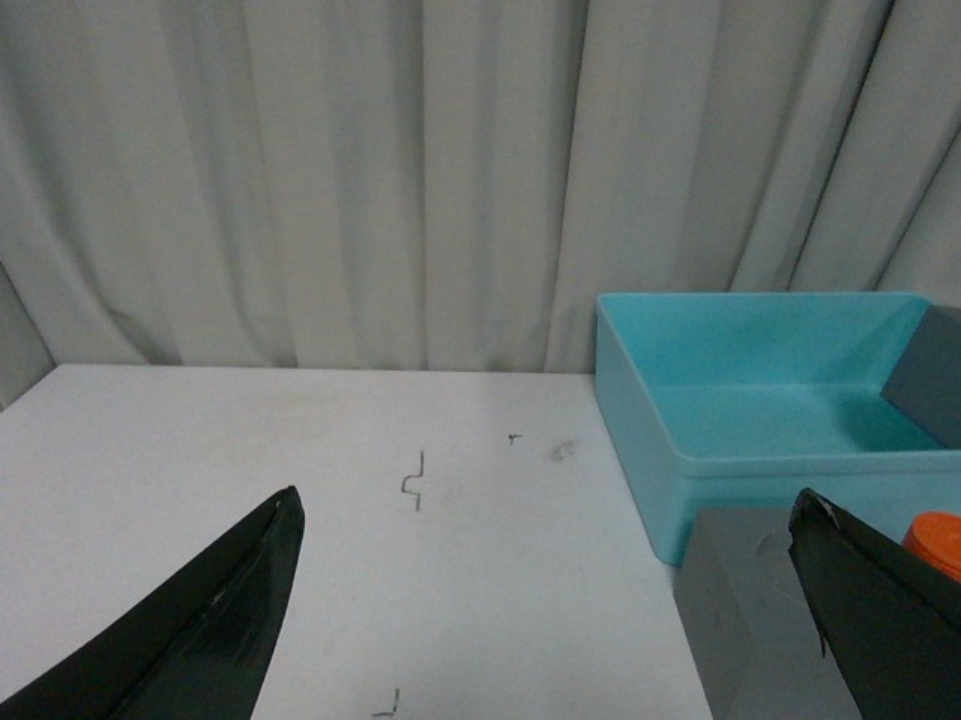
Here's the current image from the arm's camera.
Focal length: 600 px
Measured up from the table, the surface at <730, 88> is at 27.2 centimeters.
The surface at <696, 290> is 9.5 centimeters above the table.
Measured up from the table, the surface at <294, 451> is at 0.0 centimeters.
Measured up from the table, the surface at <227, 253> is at 13.4 centimeters.
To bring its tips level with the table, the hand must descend 26.1 centimeters.
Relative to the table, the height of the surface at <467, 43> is 30.4 centimeters.
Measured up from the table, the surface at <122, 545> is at 0.0 centimeters.
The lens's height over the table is 33.3 centimeters.
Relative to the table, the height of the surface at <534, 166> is 21.2 centimeters.
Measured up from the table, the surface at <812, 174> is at 20.6 centimeters.
